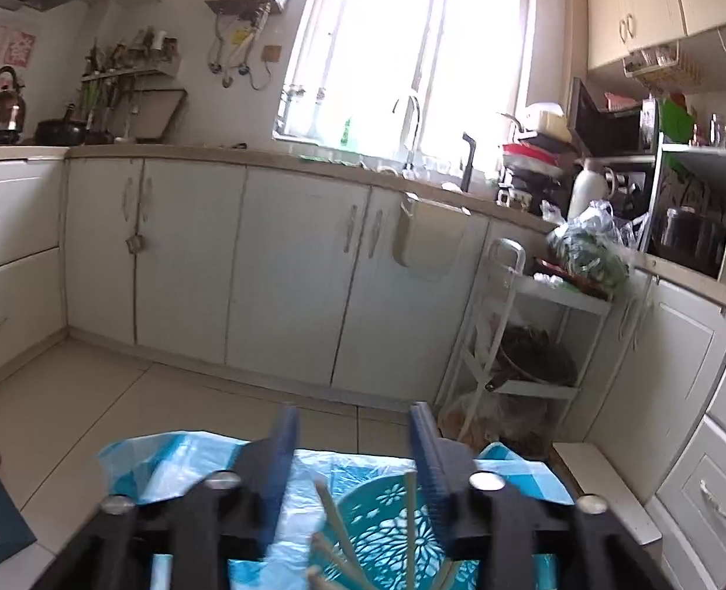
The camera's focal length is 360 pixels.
Depth difference? the white rack trolley located at (x=542, y=390) vs. the spot at (x=190, y=516). [cm] Digits only. Answer: 85.3
The basket located at (x=382, y=532) — depth? [cm] Digits only. Answer: 16.6
How far from the camera would you say the spot at (x=303, y=473) is? [cm] Digits only. Answer: 34.8
In this picture, how far from the camera is the spot at (x=456, y=438)? [cm] Digits only. Answer: 98.0
Distance from camera to the spot at (x=389, y=454): does it exceed 70 cm? Answer: Yes.
At what distance from the camera does the spot at (x=461, y=182) appear? [cm] Digits only. Answer: 142.9
Depth estimate for the spot at (x=84, y=138), please. [cm] Digits only. Answer: 104.7
For this image, is the spot at (x=312, y=246) less than 70 cm away from the camera? Answer: No.
